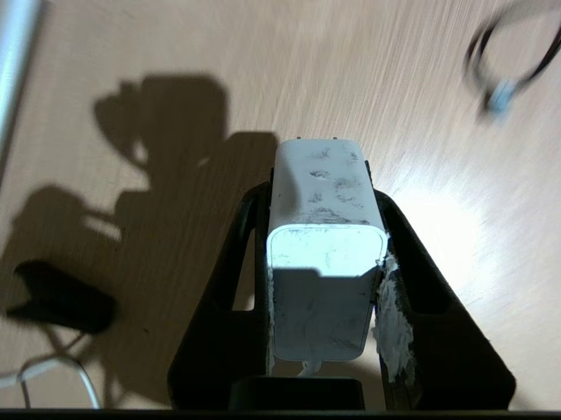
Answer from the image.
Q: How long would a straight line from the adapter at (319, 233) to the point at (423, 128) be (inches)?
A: 5.9 in.
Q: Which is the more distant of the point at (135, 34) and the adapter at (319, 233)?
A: The point at (135, 34).
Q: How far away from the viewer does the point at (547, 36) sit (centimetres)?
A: 20.8 cm.
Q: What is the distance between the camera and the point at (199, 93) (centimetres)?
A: 22.6 cm.
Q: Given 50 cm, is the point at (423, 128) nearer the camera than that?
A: Yep.
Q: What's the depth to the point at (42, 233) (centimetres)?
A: 24.0 cm.
